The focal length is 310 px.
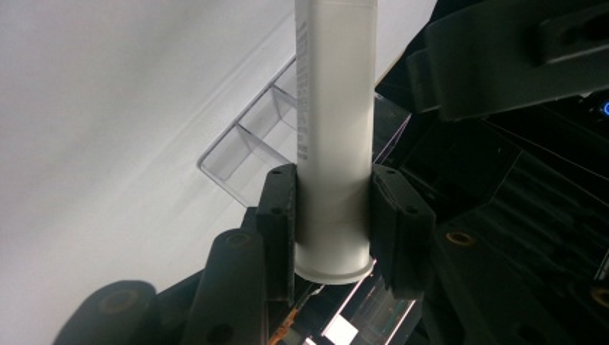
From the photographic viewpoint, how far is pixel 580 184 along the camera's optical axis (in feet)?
8.030

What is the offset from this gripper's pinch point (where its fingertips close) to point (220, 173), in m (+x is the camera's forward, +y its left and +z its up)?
(0.147, 0.078, 0.005)

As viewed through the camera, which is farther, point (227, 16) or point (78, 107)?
point (227, 16)

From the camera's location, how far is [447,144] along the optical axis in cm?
230.8

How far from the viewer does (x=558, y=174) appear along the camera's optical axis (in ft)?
8.165

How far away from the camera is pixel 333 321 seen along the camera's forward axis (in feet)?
7.138

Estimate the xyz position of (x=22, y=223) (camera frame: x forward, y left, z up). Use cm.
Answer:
(13.9, 12.6, -2.3)

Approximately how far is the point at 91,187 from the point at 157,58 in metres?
0.075

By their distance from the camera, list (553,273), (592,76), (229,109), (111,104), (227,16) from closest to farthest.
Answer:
(592,76)
(111,104)
(227,16)
(229,109)
(553,273)

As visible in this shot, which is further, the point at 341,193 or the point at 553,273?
the point at 553,273

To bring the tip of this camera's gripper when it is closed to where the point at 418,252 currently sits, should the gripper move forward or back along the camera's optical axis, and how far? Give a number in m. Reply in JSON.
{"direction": "back", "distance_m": 0.044}

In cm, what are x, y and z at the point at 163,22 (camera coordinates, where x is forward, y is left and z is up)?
(13.7, 6.2, 6.6)

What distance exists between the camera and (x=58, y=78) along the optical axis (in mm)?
116

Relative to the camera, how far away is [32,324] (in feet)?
0.600

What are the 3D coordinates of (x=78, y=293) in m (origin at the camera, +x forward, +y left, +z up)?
(0.201, 0.146, -0.079)

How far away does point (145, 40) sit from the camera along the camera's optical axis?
135mm

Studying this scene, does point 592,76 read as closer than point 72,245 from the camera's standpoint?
Yes

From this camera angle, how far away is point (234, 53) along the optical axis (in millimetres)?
189

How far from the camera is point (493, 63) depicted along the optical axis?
6.3 cm

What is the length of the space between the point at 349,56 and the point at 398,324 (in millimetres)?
2380

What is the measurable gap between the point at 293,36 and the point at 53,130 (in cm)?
16.4

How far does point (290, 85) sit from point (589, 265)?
10.503 ft

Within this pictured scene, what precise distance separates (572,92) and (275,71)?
0.665ft

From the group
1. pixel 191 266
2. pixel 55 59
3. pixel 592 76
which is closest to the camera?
pixel 592 76

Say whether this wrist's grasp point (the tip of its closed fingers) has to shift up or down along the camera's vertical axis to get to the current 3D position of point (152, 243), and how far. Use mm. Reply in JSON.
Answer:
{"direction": "down", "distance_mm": 49}

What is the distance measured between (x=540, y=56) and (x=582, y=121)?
3014 millimetres

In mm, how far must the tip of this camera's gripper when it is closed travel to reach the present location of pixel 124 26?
104
